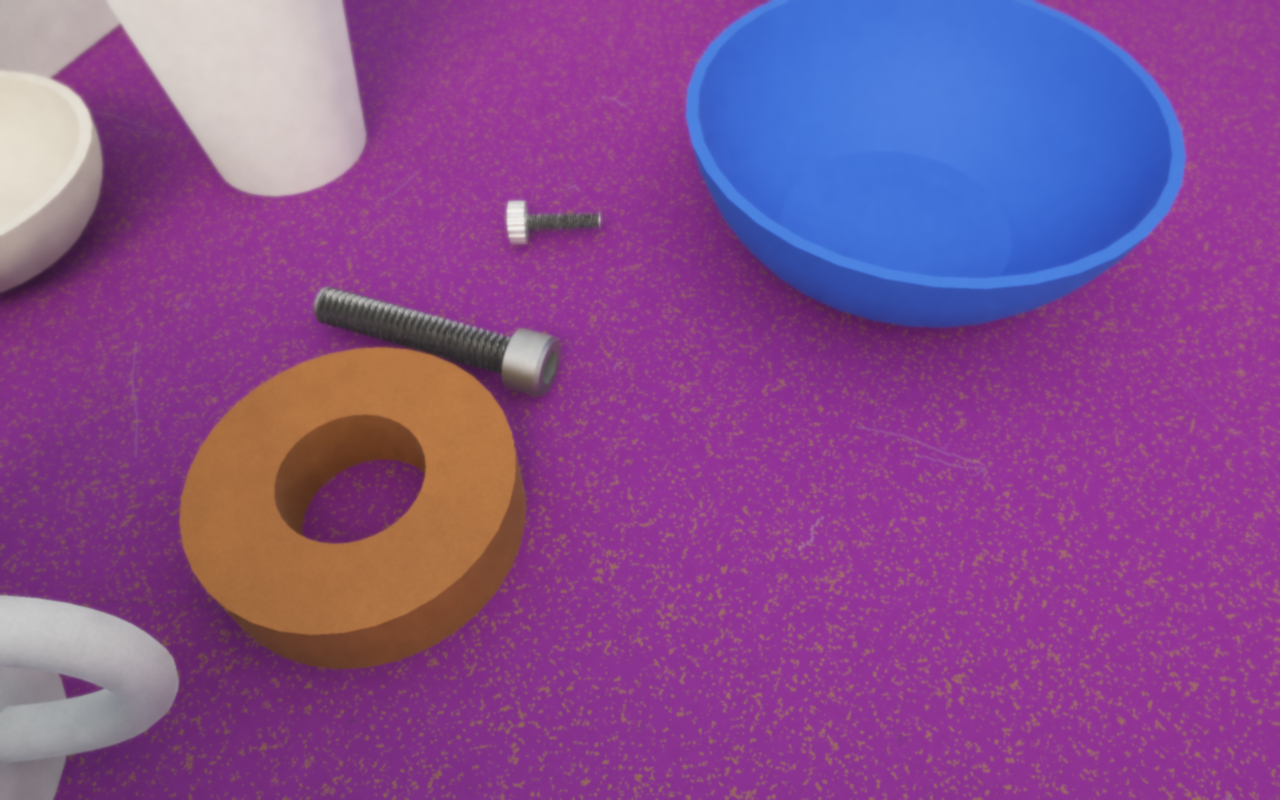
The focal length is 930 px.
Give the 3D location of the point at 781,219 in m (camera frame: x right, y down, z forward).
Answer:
(0.040, -0.051, 0.261)

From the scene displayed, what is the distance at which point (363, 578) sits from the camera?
7.25 inches

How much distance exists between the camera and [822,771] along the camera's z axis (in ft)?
0.59

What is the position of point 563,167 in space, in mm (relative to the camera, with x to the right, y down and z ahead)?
(-23, -71, 283)

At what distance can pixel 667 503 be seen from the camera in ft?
0.70

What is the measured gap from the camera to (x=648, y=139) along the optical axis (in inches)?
11.43

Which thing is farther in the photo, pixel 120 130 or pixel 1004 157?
pixel 120 130

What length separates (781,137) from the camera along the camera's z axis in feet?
0.88

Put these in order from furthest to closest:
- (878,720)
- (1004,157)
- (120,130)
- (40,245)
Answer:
(120,130), (1004,157), (40,245), (878,720)

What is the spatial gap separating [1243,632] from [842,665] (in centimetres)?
8.5

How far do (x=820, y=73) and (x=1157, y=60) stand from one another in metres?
0.13

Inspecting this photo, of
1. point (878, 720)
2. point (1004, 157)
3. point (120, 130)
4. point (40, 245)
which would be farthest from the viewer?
point (120, 130)

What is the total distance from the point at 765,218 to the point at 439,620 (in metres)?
0.11

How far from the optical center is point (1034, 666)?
0.19 metres

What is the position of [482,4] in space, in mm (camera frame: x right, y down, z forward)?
(-57, -143, 336)

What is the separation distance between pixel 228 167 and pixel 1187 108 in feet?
0.97

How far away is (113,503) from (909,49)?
9.63 inches

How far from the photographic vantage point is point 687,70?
0.31 metres

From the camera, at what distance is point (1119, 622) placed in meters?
0.20

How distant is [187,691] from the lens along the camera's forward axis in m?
0.19

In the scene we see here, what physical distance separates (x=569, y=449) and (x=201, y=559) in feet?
0.27
